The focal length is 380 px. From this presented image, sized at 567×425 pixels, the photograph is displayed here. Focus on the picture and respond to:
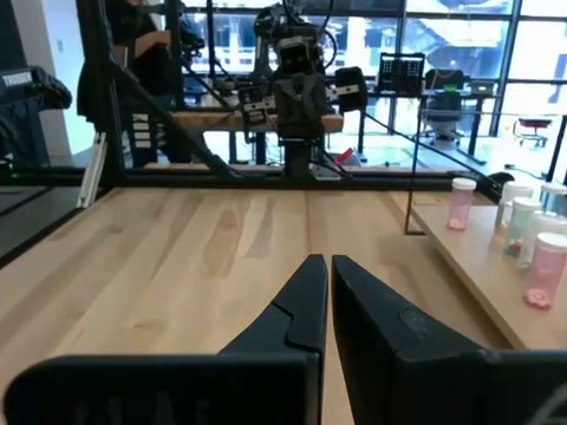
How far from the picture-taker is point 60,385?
34 millimetres

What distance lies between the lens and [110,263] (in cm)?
48.1

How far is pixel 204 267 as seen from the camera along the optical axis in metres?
0.47

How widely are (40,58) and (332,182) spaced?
377.2 cm

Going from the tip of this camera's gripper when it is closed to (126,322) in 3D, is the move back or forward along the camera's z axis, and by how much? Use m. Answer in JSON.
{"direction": "forward", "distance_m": 0.263}

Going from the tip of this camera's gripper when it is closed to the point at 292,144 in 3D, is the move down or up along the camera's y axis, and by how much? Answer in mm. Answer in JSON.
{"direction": "up", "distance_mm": 153}

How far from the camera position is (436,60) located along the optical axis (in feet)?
12.06

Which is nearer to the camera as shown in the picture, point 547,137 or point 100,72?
point 100,72

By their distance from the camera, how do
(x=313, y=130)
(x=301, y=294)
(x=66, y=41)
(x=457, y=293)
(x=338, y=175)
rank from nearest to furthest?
(x=301, y=294), (x=457, y=293), (x=313, y=130), (x=338, y=175), (x=66, y=41)

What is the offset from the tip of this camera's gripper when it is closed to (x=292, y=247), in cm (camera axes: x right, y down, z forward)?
(-0.2, 2.9, 41.6)

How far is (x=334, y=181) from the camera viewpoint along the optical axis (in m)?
0.77

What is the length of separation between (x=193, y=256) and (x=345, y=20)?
3.81m

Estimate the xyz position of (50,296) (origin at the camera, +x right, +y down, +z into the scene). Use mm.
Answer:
(-248, 90, 414)

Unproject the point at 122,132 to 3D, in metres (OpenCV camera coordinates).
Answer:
(-0.321, -0.159, 0.773)

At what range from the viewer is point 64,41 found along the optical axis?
3554 mm

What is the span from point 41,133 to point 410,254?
4.11 m

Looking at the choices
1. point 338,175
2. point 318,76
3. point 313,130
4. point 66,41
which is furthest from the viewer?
point 66,41

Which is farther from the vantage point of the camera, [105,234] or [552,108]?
[552,108]

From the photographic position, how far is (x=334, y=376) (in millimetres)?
306

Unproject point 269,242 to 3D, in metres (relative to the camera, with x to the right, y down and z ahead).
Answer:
(-0.018, 0.042, 0.538)

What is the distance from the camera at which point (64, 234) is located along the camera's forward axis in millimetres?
571

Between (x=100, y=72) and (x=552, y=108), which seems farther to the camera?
(x=552, y=108)

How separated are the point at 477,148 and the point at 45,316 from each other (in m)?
4.08

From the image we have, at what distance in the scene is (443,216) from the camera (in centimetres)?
51.0

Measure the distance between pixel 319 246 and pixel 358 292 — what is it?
1.480 feet

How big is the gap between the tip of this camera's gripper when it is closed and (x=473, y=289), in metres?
0.30

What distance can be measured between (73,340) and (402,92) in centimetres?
356.5
